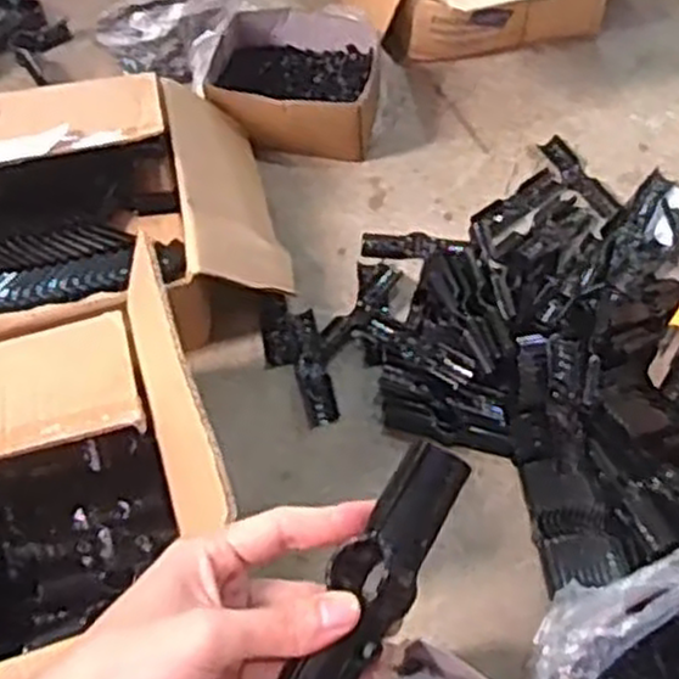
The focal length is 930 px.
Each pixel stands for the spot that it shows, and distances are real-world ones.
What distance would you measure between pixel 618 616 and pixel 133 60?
0.870 metres

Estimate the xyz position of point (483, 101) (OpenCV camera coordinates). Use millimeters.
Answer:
(188, -309, 1192)

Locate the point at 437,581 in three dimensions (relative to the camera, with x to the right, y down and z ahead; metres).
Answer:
(0.097, 0.234, 0.909)

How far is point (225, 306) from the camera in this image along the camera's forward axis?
101.8cm

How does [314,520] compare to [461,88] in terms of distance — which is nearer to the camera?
[314,520]

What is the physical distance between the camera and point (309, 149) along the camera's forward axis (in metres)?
1.100

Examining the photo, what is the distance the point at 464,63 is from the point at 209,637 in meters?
1.002

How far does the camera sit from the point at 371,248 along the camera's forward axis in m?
1.067

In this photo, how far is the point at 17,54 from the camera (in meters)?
1.200

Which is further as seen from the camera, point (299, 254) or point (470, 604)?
point (299, 254)

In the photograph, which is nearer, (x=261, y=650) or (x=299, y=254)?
(x=261, y=650)

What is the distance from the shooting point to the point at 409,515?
411 mm

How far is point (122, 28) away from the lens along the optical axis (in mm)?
1172

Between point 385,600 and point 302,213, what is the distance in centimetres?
73.8

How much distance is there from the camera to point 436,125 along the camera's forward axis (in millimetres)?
1173

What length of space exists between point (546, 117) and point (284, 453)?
1.840 feet

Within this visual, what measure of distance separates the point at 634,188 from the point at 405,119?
29.6 cm

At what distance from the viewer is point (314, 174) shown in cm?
112.1

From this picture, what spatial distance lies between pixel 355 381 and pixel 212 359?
15.4 cm

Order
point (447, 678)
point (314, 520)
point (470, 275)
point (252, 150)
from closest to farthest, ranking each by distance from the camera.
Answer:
1. point (314, 520)
2. point (447, 678)
3. point (470, 275)
4. point (252, 150)

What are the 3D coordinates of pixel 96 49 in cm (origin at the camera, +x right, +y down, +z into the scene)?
(-31.6, -38.2, 123.8)

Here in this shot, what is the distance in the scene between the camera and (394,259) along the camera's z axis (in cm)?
105.5

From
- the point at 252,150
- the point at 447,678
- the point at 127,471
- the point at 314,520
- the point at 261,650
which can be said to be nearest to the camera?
the point at 261,650
